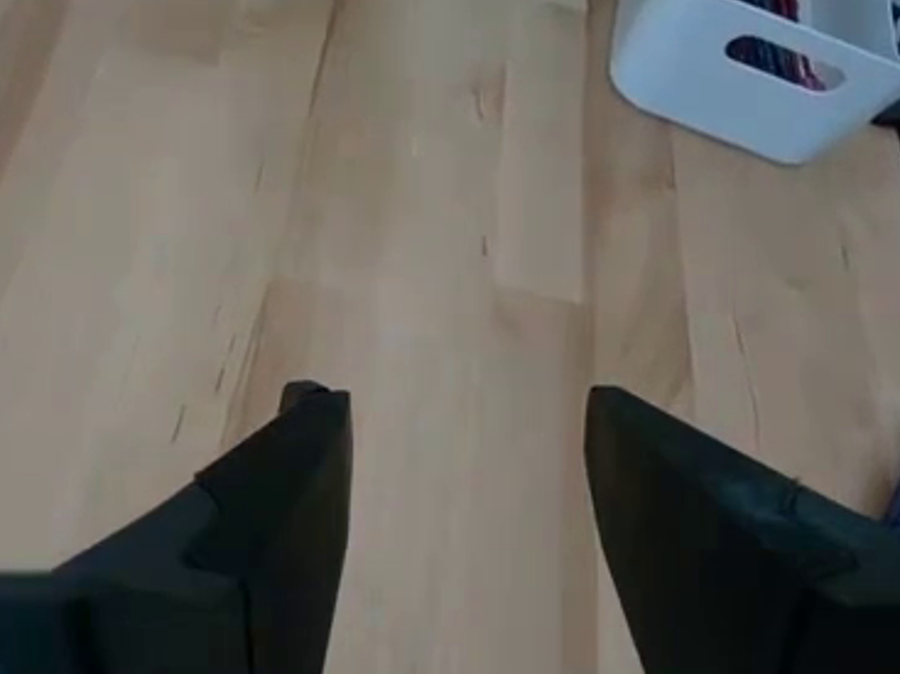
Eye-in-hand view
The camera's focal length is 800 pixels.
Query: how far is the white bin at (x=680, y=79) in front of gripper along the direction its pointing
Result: around 320 millimeters
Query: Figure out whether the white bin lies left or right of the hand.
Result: right
